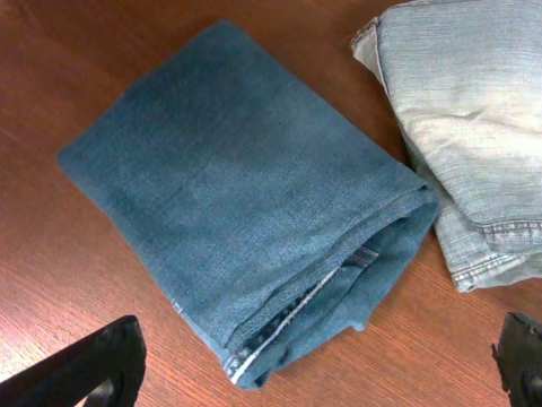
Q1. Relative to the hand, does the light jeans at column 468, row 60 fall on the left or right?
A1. Right

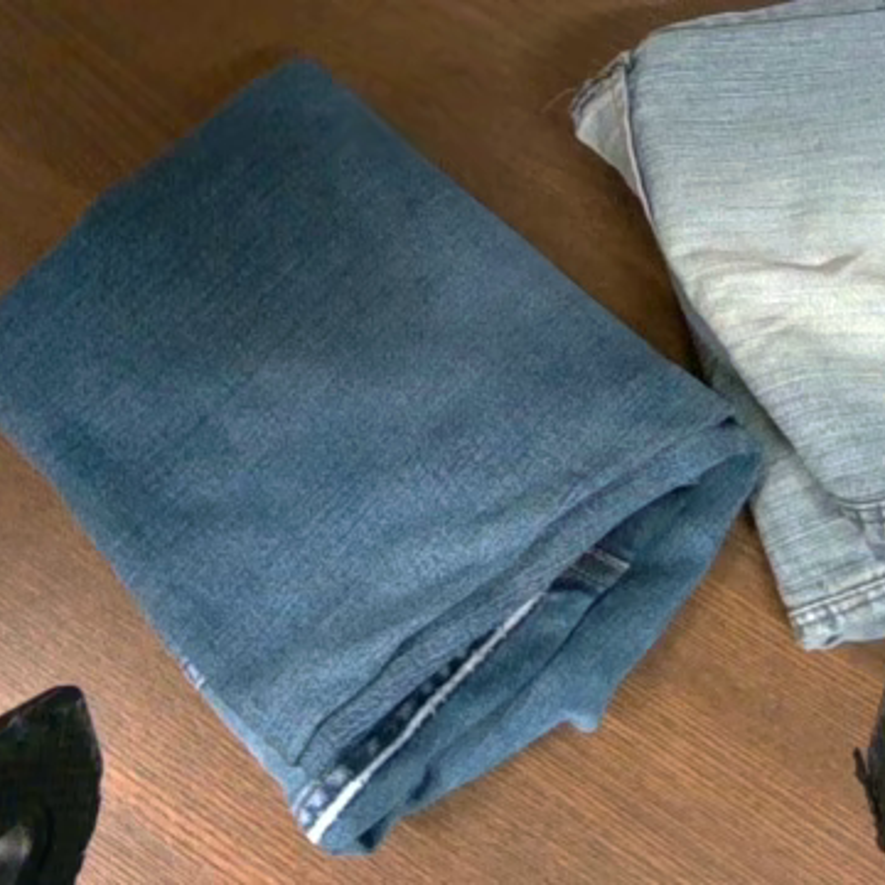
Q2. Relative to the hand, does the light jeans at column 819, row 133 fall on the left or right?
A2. Right

